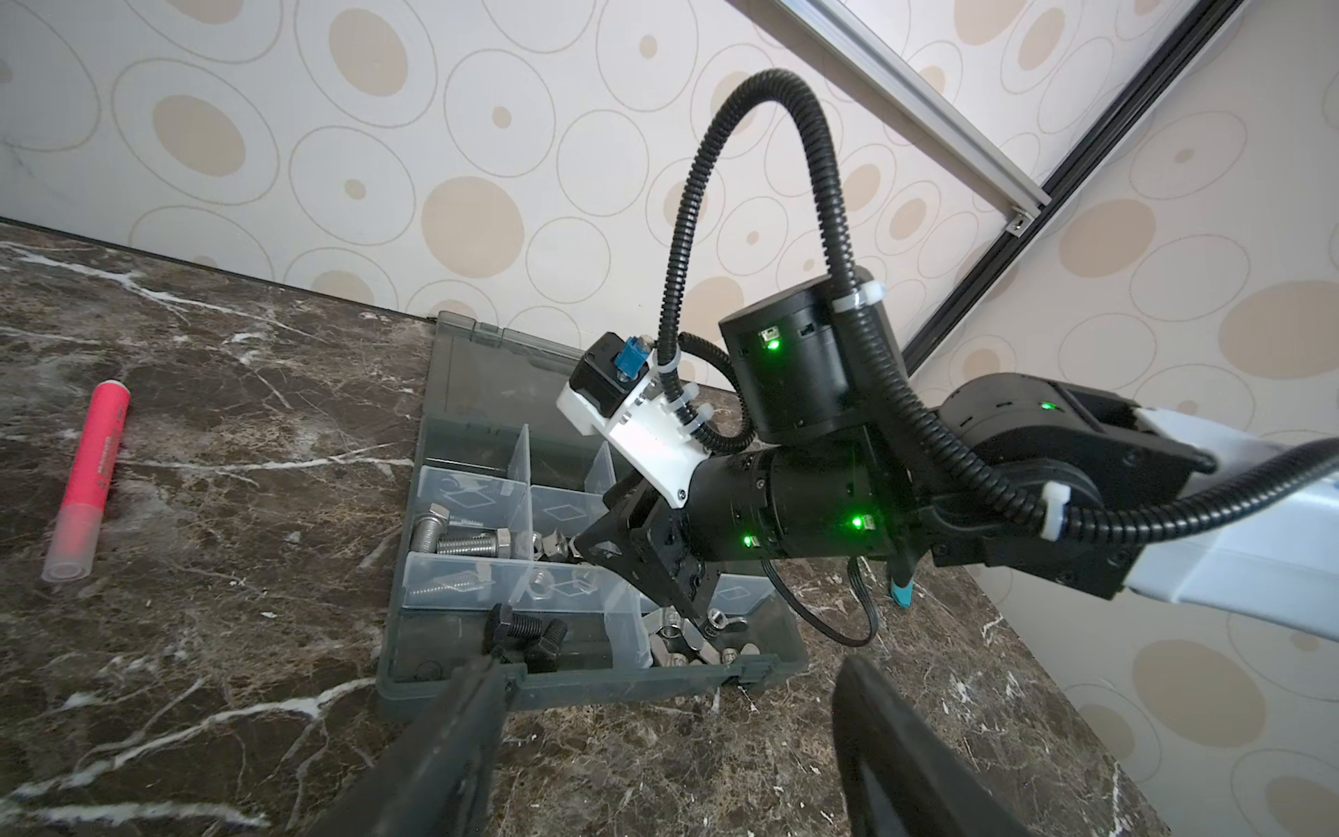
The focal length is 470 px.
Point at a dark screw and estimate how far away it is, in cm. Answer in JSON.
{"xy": [509, 626], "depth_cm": 30.5}
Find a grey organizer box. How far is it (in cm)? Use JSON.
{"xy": [504, 463], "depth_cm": 41.3}
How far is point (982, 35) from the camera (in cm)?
55.4
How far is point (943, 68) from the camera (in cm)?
56.4
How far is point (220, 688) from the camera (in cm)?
23.8
